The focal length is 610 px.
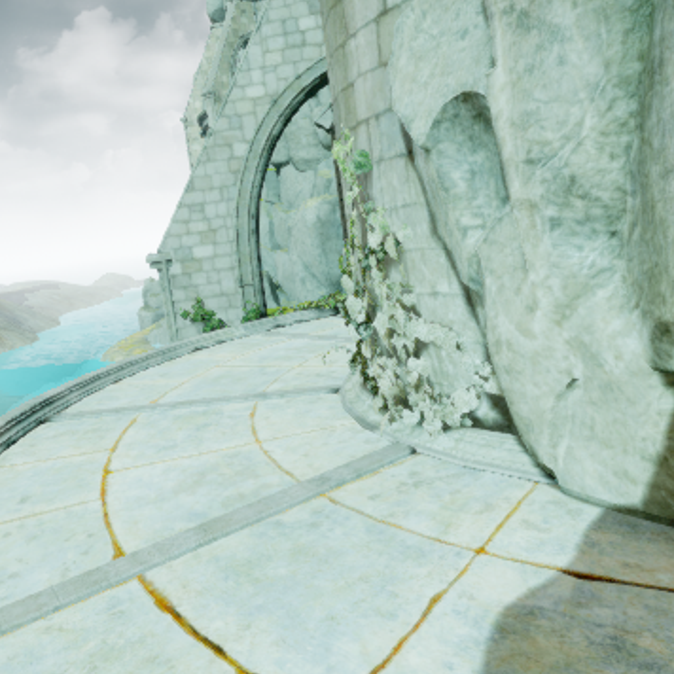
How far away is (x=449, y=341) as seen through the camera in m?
5.01

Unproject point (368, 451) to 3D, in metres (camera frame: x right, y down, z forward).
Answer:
(0.24, 0.96, 5.33)

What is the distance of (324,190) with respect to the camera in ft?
99.4

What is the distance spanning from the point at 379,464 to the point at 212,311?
30.0 ft

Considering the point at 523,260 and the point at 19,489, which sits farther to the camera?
the point at 19,489

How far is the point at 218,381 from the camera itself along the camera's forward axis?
8.37 m

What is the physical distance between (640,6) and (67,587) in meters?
4.40

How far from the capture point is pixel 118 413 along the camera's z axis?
7.24m

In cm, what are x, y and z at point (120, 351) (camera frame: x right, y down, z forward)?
(-1463, 87, 3944)

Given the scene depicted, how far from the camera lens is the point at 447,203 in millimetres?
4425

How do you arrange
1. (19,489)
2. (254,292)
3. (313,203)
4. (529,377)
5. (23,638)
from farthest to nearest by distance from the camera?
(313,203) → (254,292) → (19,489) → (529,377) → (23,638)

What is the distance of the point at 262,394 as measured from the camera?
7318mm

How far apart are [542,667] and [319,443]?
3045 millimetres

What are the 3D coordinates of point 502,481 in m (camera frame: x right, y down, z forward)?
(1.14, 1.00, 4.53)

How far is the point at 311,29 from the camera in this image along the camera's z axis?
12.4 m

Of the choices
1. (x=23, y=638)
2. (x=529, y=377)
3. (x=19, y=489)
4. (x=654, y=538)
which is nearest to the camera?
(x=23, y=638)

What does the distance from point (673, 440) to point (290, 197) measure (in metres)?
30.6

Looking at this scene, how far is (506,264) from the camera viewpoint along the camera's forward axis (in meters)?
4.04

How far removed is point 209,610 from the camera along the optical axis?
11.0ft

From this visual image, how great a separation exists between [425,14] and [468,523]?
141 inches

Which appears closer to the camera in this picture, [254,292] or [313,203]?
[254,292]

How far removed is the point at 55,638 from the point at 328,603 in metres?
1.45

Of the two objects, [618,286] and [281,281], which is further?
[281,281]
